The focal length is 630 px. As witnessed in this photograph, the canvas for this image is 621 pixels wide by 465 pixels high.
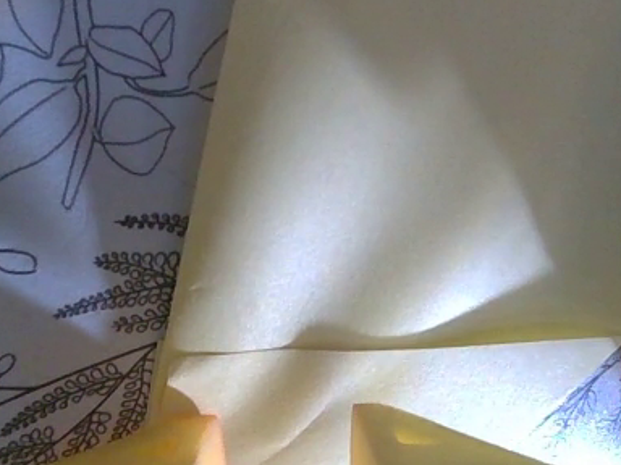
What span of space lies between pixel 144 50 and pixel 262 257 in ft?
0.10

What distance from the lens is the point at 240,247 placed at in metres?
0.09

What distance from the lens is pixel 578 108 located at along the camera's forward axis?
112 millimetres

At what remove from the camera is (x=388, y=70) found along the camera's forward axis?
8.9 cm

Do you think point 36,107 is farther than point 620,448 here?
No

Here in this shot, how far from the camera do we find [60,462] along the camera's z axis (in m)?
0.07

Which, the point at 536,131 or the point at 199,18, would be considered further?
the point at 536,131

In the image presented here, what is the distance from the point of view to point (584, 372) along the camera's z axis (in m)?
0.14

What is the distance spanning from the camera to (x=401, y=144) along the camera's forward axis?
9.3 centimetres

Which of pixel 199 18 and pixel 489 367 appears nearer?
pixel 199 18

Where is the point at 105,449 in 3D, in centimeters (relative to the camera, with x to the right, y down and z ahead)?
(-2.5, 2.7, 7.7)

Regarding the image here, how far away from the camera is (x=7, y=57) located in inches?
2.58

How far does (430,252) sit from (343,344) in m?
0.02

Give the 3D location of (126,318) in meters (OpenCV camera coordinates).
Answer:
(-0.024, 0.011, 0.082)

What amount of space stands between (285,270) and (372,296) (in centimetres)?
1.7

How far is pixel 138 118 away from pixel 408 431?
0.05m

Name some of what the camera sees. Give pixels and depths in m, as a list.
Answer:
- paper (429,110): 0.094 m

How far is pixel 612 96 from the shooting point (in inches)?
4.57
